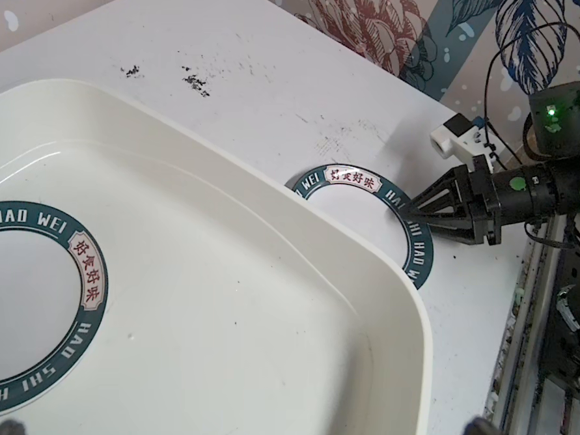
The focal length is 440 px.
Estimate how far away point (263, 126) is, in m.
0.610
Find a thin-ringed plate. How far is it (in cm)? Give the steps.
Location: (359, 198)
Opposite edges: (318, 167), (432, 257)
Span in pixels = sqrt((432 - 318)^2 + (257 - 167)^2) = 145 px
Actual span ≈ 17.1 cm
Distance from the camera = focal length * actual span / span in pixels = 440 * 17.1 / 145 = 51.9 cm
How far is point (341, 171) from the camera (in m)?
0.576
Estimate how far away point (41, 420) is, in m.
0.352
